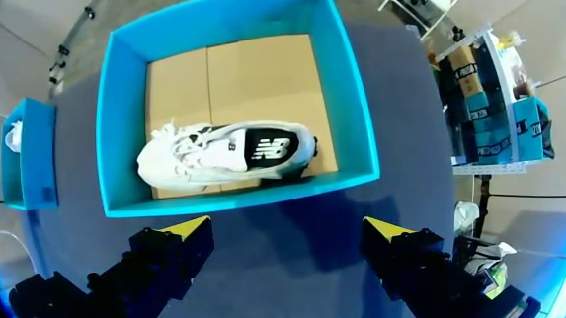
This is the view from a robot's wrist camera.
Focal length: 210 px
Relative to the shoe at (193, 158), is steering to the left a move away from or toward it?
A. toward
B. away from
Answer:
A.
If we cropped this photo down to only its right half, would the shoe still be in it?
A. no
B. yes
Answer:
A.
